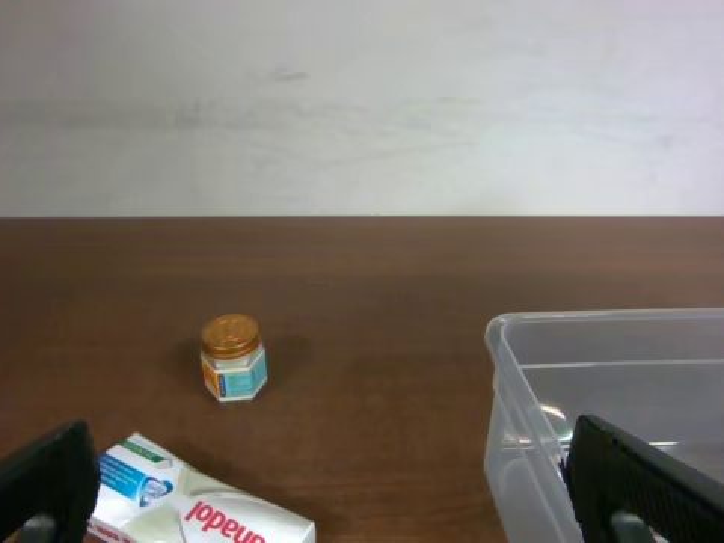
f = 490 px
<question>Between the container located at (699, 376) and the jar located at (233, 349), which object is the farther one from the gripper's fingertips?</question>
<answer>the container</answer>
<question>If the fingertips moved straight toward the white toothpaste box located at (165, 504) and could travel 0.1 m, would they reach it? Yes or no?</question>
<answer>no</answer>
